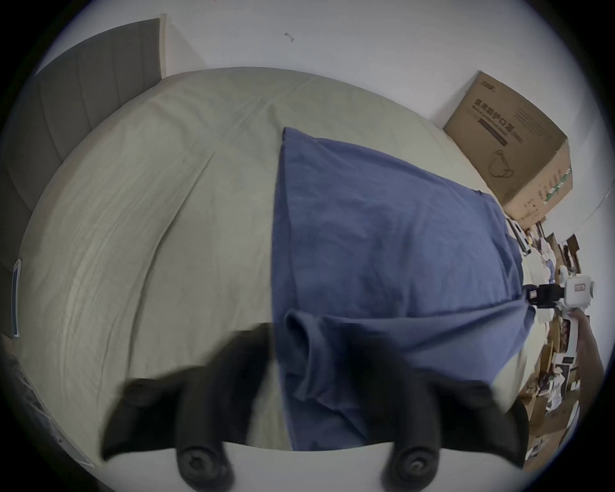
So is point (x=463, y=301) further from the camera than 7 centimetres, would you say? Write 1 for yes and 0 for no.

1

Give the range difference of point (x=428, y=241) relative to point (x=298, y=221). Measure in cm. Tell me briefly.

That's about 3.8 centimetres.

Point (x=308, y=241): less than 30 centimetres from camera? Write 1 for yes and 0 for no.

1

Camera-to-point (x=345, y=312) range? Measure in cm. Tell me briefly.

It's 14.3 centimetres away.

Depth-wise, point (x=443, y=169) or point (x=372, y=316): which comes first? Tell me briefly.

Going with point (x=372, y=316).

